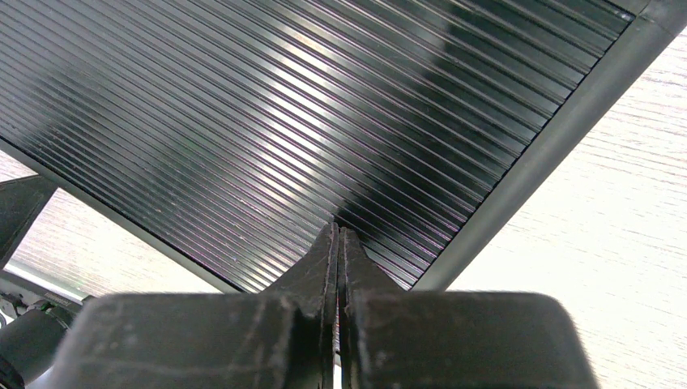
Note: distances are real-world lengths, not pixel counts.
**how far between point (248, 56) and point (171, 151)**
The distance is about 10 centimeters.

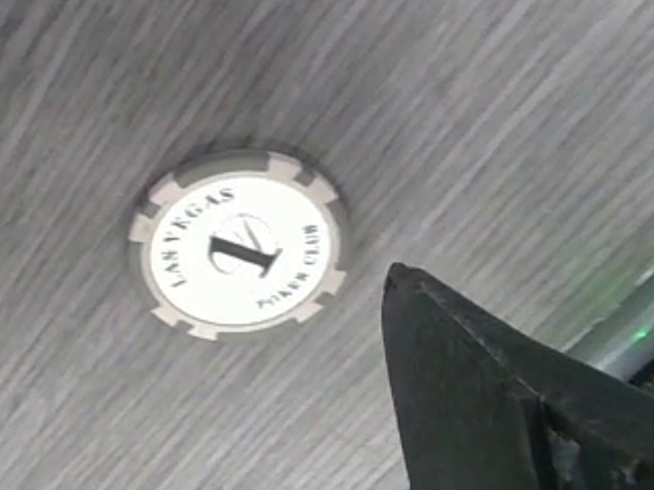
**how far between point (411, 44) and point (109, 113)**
The distance is about 5 centimeters.

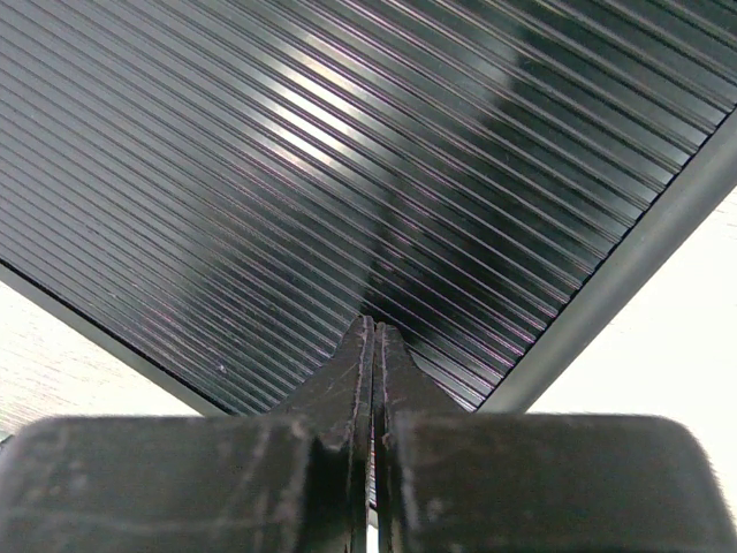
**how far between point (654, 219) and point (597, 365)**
The distance is about 8 centimeters.

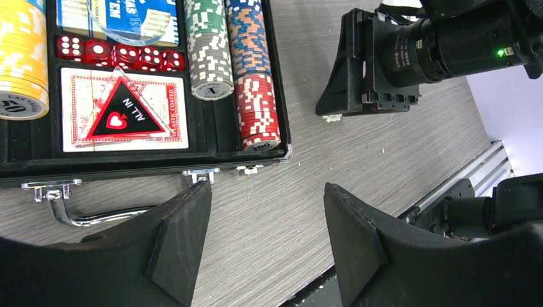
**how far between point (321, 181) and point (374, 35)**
The distance is about 17 centimeters.

